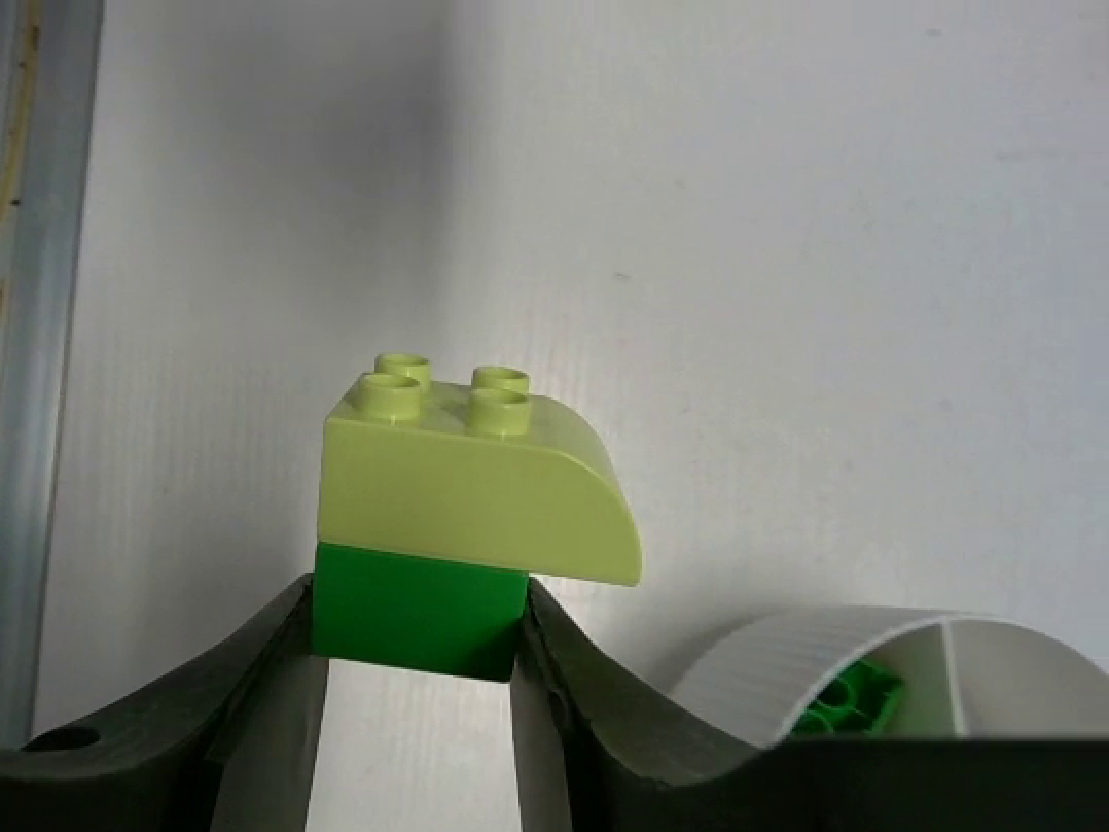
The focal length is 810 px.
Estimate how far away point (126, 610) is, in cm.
27.7
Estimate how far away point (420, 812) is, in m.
0.290
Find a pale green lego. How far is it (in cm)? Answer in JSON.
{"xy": [486, 474], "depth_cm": 11.2}
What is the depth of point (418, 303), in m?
0.303
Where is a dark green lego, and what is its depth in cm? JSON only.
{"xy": [391, 608], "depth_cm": 12.2}
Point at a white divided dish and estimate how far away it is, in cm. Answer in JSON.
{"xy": [984, 678], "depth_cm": 28.4}
